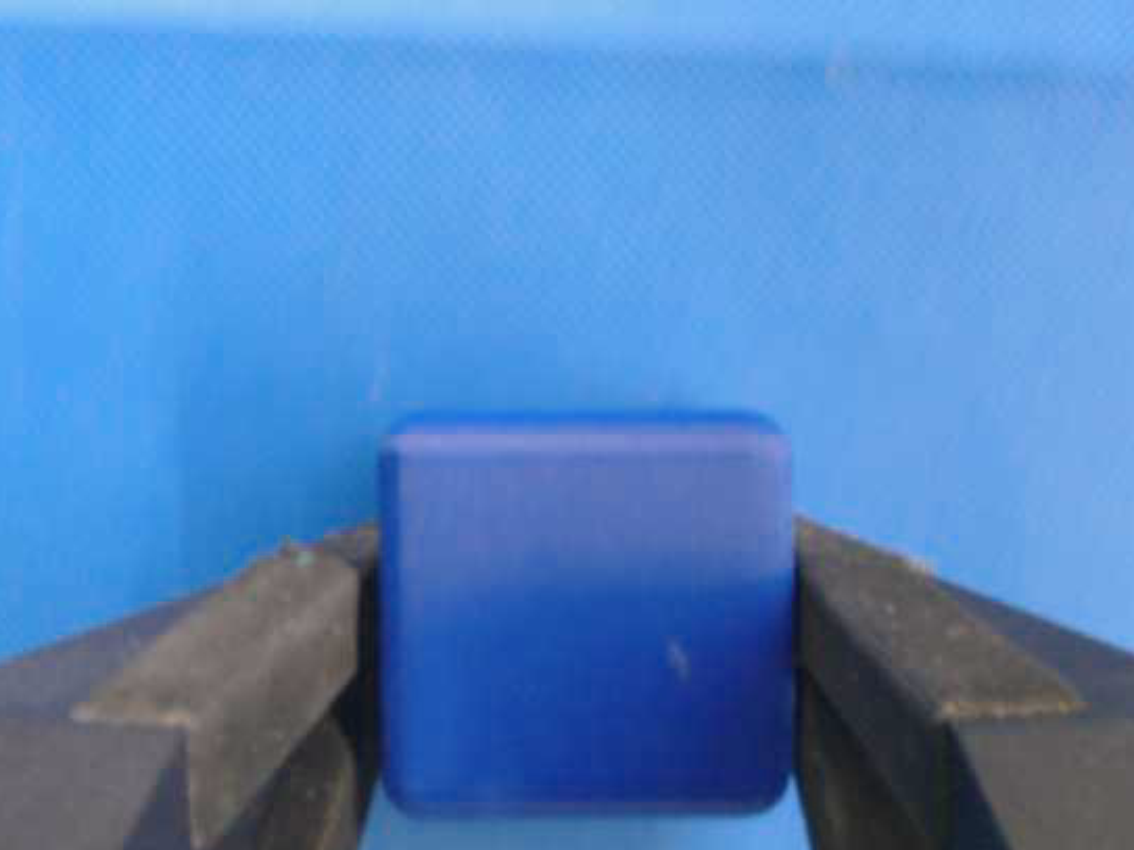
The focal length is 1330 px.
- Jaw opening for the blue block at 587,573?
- 0.041 metres.
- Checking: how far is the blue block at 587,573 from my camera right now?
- 0.131 metres.
